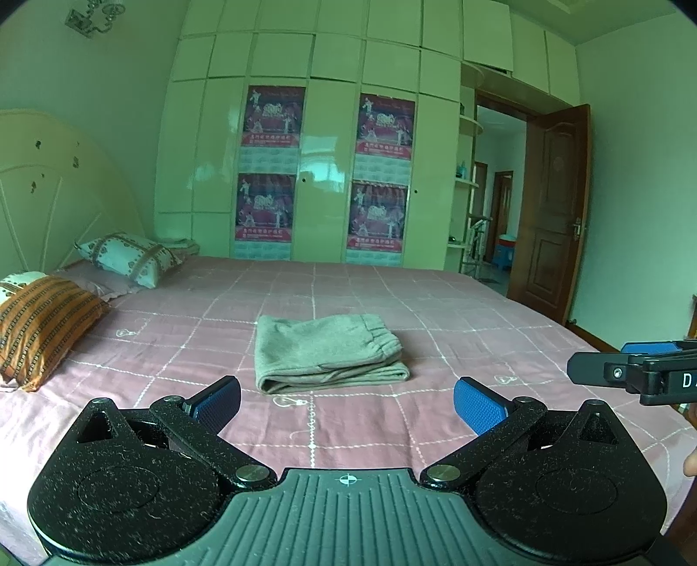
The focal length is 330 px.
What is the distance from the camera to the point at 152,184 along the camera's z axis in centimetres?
178.6

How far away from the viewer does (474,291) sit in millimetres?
1303

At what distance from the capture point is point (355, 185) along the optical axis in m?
2.043

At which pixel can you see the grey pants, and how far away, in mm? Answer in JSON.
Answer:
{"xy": [327, 352], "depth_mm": 665}

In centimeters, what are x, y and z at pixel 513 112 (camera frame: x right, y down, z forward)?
(159.6, -183.3, 243.7)

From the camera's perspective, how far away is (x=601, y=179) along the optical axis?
72.36 inches

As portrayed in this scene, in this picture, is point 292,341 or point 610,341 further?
point 610,341

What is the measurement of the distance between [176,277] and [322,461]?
1.022 meters

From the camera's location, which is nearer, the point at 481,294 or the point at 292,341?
the point at 292,341

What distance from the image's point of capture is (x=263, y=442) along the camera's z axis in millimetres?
430

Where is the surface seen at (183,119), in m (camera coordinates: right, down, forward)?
(-1.083, -1.225, 1.727)

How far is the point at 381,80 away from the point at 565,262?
201.1cm

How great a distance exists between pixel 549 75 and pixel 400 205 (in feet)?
5.880

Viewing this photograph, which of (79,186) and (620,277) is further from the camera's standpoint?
(620,277)

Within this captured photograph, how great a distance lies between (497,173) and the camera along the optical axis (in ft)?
17.185

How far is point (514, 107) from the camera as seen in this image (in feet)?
7.655

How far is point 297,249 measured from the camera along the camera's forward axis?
6.960 feet

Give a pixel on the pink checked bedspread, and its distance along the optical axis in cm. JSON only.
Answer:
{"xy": [458, 313], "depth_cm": 103.3}

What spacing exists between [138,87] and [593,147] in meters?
3.233
